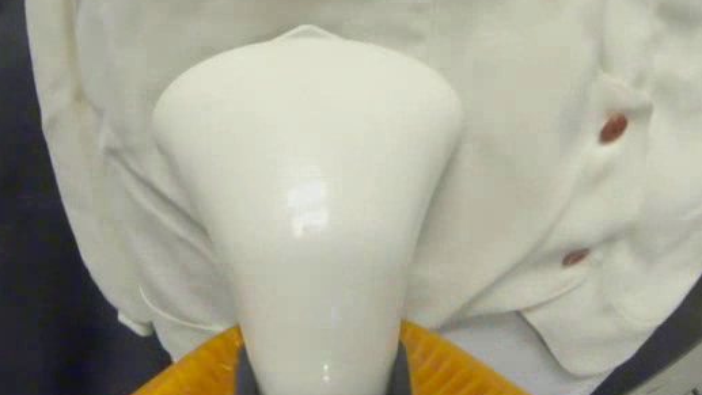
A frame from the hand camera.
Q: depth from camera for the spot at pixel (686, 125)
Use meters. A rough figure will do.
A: 0.16 m
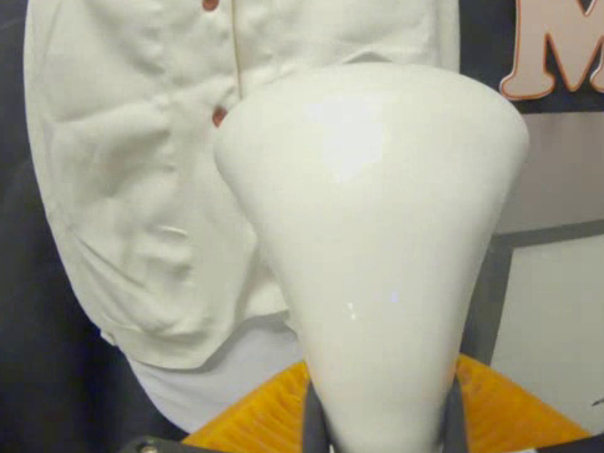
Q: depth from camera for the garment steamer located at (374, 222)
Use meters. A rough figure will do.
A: 0.10 m
